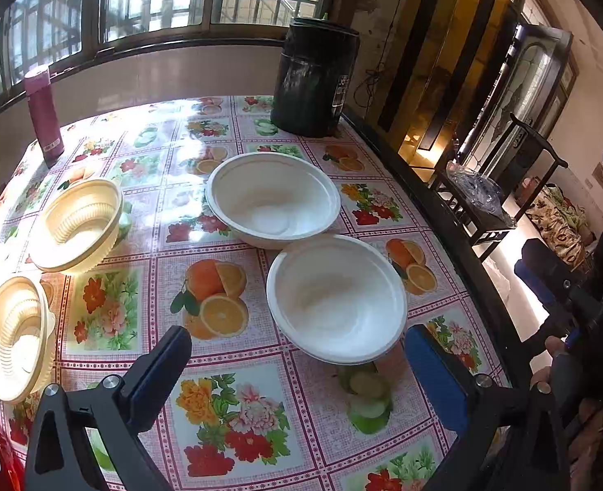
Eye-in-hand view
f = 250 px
How far does the camera sit from the point at [472, 347]? In cm, please. No need to be exact.
24 cm
9 cm: is the point at [299, 369] farther than that from the camera?
yes
Of the point at [441, 179] and the point at [194, 305], which is a longer way from the camera?
the point at [441, 179]
Distance of the point at [200, 214] from the lens? In cm, please. No need to be exact.
29 cm
What's the depth to the point at [351, 207]? In cm, please. No need to be exact.
36 cm
